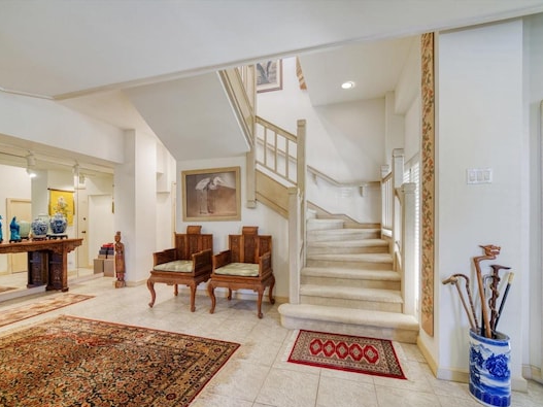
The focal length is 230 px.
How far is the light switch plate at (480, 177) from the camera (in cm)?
170.1
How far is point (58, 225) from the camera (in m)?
4.01
